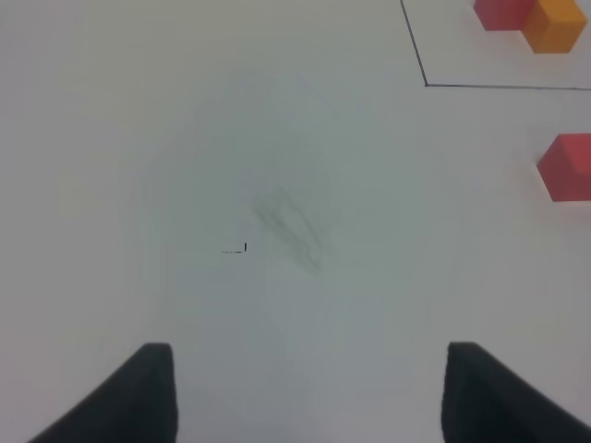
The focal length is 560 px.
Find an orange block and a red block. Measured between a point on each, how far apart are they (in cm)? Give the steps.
Orange block: at (557, 22), depth: about 57.3 cm
Red block: at (565, 165), depth: about 46.3 cm
Gap in the image plane: about 16.3 cm
Depth gap = 57.3 - 46.3 = 11.0 cm
Total distance = sqrt(gap in the image plane^2 + depth gap^2) = sqrt(16.3^2 + 11.0^2) = 19.7 cm
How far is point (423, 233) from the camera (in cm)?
44.8
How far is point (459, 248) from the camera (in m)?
0.44
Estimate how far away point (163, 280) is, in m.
0.41
